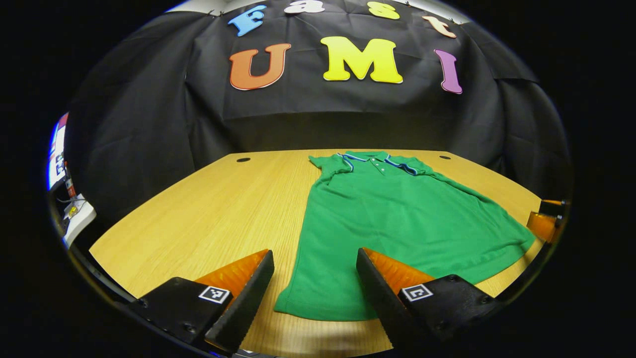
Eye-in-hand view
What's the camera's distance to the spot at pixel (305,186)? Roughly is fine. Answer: About 336 millimeters
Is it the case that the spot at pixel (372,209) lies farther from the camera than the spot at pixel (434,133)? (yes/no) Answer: No
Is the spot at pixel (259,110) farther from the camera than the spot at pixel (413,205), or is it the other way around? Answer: The spot at pixel (259,110)
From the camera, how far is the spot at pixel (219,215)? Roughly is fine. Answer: About 238 millimeters
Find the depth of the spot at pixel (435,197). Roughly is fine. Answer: About 255 millimeters
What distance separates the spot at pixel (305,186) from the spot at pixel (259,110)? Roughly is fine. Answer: About 480 millimeters
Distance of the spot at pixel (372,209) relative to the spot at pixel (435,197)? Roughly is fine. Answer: About 146 millimeters
